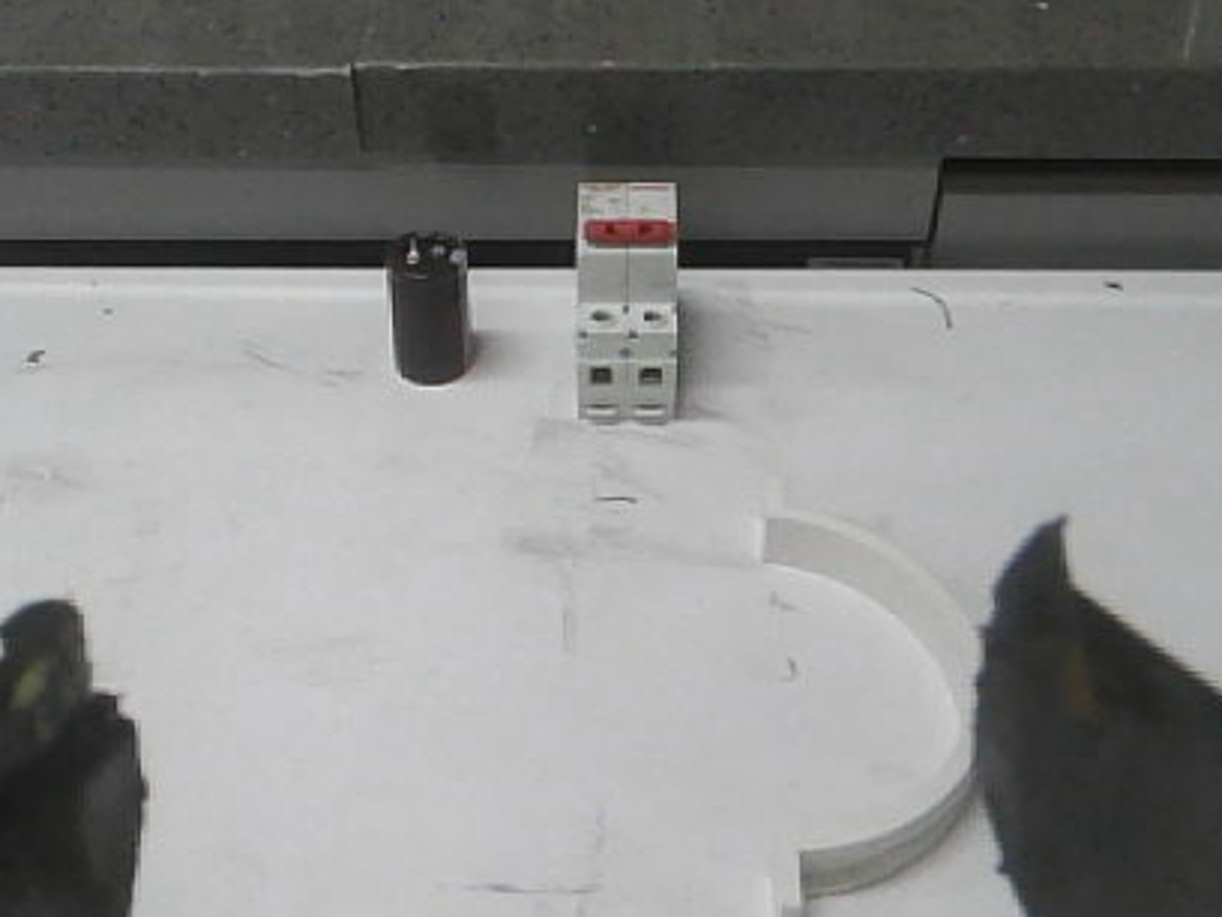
What's the breaker's width (cm)?
~3.5 cm
How long is it, the breaker (cm)?
~8.3 cm
